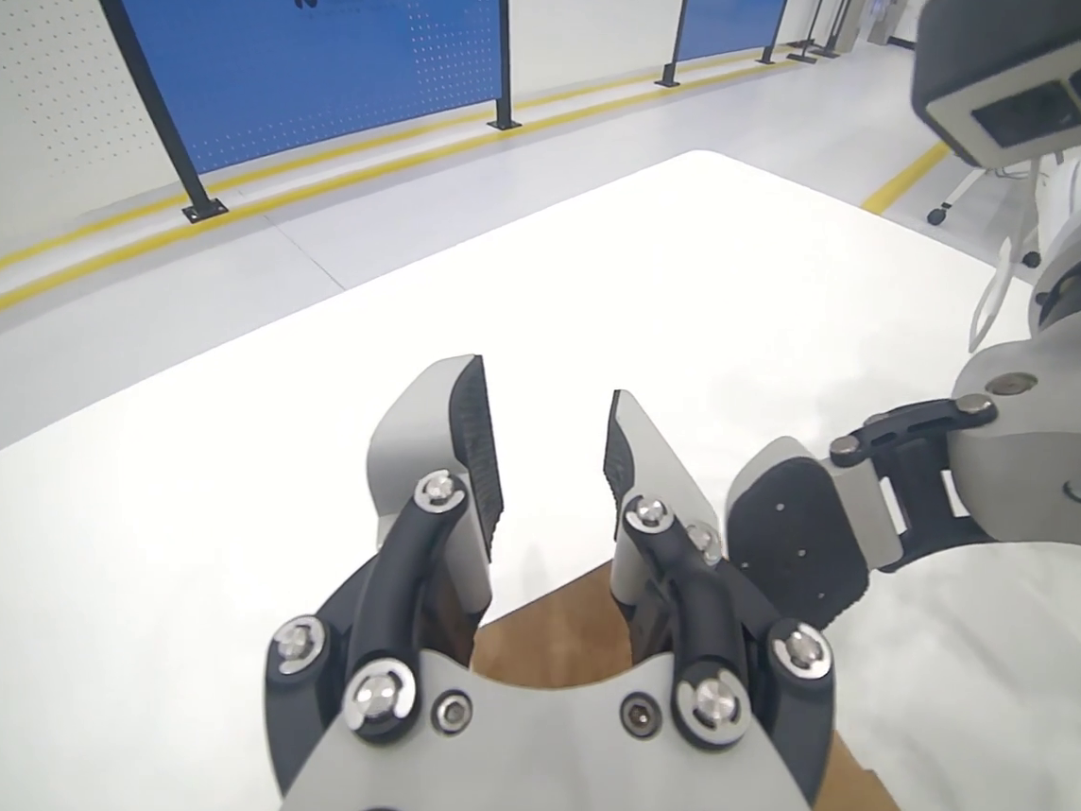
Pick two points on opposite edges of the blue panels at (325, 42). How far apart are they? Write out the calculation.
Physical size ≈ 148.8 cm
Opposite edges: (121, 49), (500, 36)
Size in the image = √((500 - 121)² + (49 - 36)²) = 379 px
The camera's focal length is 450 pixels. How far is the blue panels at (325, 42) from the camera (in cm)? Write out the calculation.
Depth = focal length · physical size / size in the image = 450 · 148.8 / 379 = 176.7 cm
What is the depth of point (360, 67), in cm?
180.9
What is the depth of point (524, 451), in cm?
28.6
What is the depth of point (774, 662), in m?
0.067
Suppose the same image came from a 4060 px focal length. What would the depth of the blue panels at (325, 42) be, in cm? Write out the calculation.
Depth = focal length · physical size / size in the image = 4060 · 148.8 / 379 = 1594.0 cm
